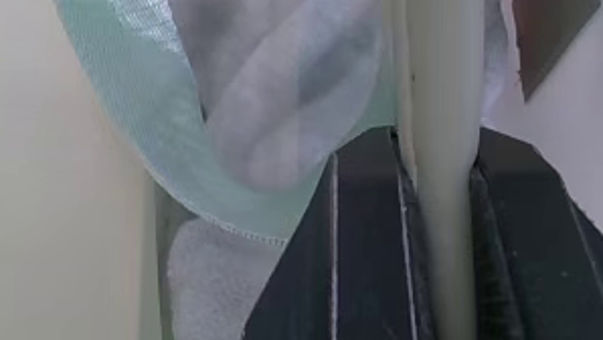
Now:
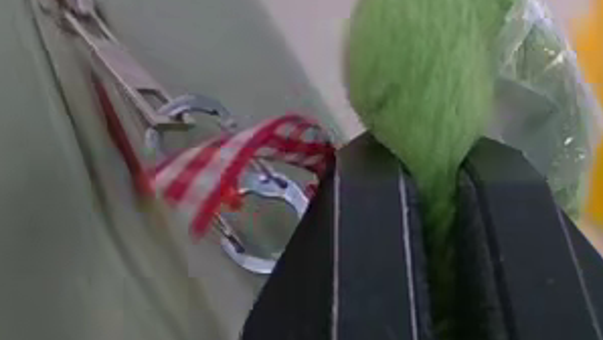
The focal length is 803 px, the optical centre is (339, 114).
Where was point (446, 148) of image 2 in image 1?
moved
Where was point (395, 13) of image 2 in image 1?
moved
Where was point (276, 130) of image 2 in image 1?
moved
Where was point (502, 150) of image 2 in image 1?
on the gripper
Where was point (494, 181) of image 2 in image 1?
on the gripper
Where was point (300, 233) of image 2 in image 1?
on the gripper
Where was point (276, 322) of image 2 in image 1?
on the gripper
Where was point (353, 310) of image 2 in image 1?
on the gripper
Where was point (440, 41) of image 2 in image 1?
moved
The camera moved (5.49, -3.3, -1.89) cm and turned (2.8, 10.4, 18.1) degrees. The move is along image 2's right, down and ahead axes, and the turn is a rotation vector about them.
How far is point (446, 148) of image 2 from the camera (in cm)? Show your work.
Same point in image 1: it moved, so can't triangulate
Depth by eye ≈ 8.2 cm
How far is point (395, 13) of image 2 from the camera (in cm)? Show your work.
Same point in image 1: it moved, so can't triangulate
Depth by eye ≈ 9.0 cm
